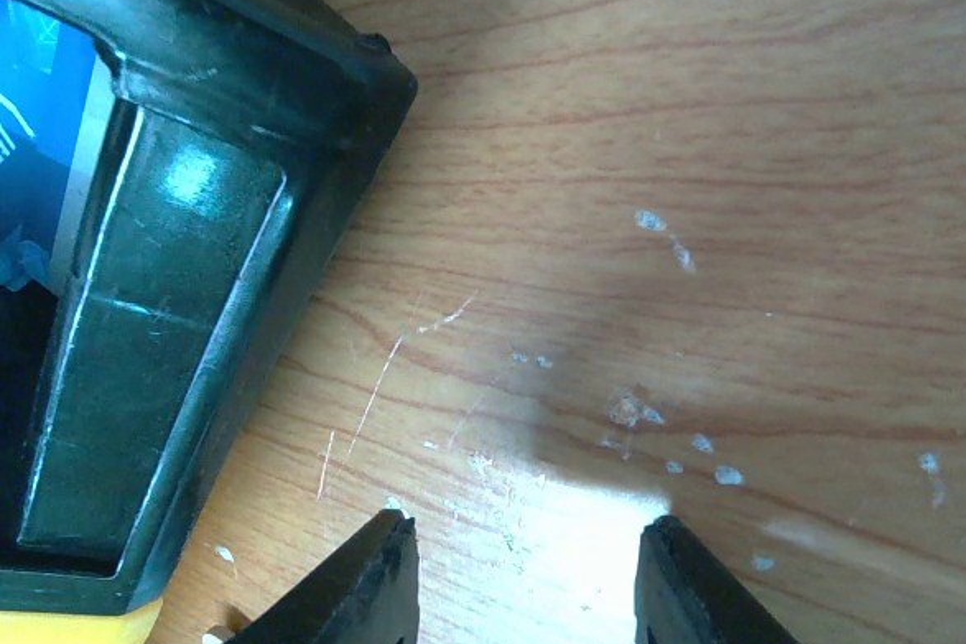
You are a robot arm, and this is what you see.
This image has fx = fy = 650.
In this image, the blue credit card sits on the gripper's left.
